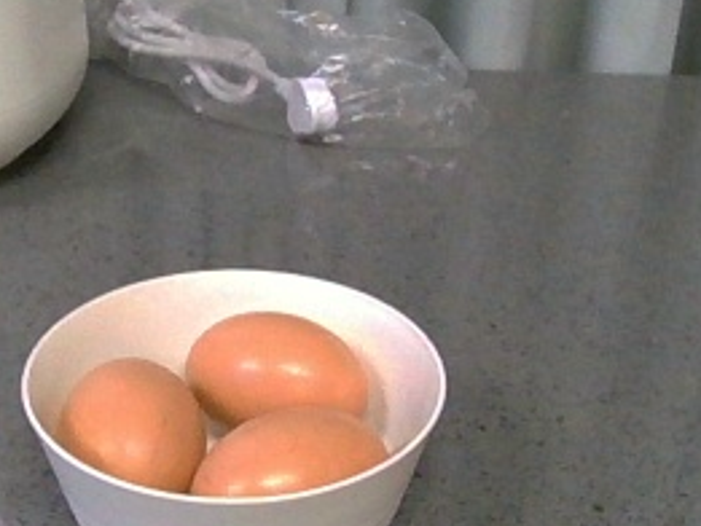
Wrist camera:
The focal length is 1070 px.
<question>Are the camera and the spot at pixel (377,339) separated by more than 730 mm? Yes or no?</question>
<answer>No</answer>
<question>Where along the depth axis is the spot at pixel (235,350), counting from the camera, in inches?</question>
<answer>Roughly 12.7 in</answer>
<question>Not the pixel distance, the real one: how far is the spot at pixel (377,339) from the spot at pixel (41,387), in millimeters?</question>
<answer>Roughly 103 mm</answer>
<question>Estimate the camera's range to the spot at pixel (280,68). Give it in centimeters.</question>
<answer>Roughly 61.9 cm</answer>
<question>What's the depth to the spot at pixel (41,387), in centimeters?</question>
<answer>Roughly 29.4 cm</answer>
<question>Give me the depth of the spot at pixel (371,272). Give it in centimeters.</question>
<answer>Roughly 46.4 cm</answer>
